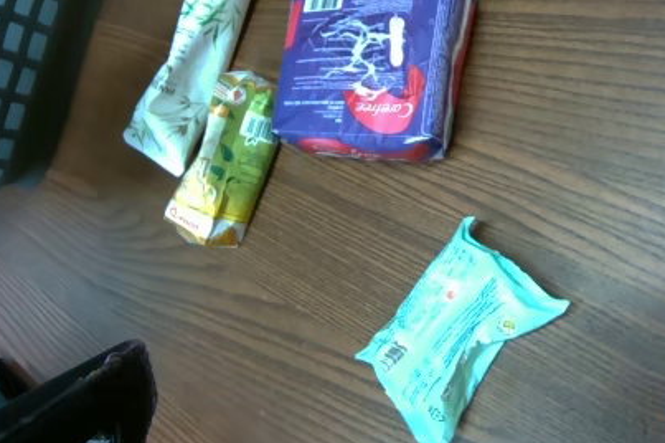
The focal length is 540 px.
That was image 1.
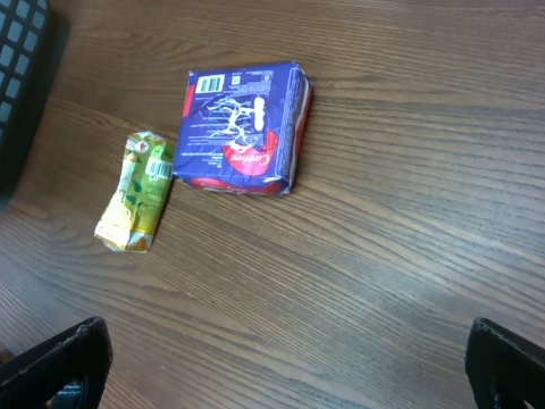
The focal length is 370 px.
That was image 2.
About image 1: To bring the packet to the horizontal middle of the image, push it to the left.
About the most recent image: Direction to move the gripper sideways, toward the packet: left.
